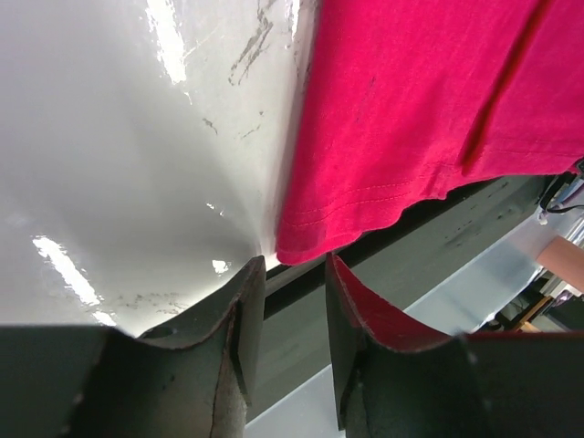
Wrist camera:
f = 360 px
In the depth comparison of the point at (241,225) and the point at (121,350), the closer one is the point at (121,350).
Measured point to point, the point at (328,48) and the point at (552,309) are 3810mm apart.
Seen from the camera, the point at (99,163) lies at a depth of 89mm.
From the lens, the point at (328,48) is about 104mm away.
The point at (552,309) has a depth from the camera of 3087mm.
